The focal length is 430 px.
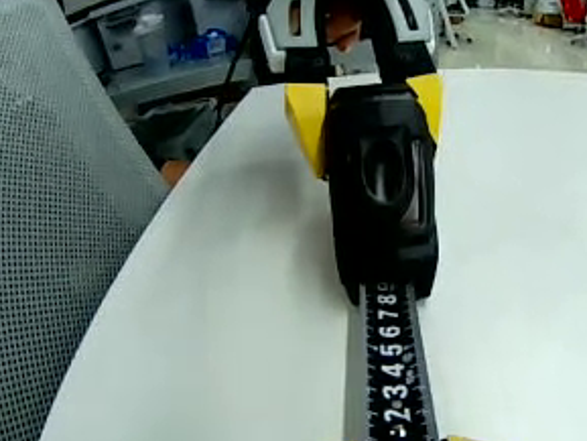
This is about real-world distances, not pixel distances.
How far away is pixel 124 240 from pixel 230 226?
8.2 cm

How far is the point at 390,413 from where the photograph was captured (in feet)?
0.389

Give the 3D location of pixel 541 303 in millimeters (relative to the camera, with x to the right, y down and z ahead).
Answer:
(109, 37, 166)

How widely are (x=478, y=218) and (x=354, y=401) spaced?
0.135 meters

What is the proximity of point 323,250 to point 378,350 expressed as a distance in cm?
9.3

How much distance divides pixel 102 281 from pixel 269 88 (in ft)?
1.180

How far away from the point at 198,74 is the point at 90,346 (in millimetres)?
949

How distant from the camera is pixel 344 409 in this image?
146 millimetres

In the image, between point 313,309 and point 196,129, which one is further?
point 196,129

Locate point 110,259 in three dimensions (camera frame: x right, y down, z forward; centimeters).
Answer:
(-12.3, 2.3, 26.8)

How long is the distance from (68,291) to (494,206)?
0.260 m

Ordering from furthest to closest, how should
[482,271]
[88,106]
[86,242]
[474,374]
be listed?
[88,106], [86,242], [482,271], [474,374]

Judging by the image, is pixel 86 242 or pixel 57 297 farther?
pixel 86 242

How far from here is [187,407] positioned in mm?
160

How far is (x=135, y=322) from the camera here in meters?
0.209

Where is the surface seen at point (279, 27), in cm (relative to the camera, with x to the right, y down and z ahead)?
(-1.2, -10.2, 21.5)

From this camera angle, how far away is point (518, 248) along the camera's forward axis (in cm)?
20.0

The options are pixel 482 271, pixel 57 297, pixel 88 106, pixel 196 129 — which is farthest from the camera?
pixel 196 129

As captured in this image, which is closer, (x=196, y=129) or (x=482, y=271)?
(x=482, y=271)

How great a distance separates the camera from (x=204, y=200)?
305 mm

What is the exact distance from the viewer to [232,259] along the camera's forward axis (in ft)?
0.782

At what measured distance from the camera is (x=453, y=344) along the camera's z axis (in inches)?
6.29

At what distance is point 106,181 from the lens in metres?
0.281
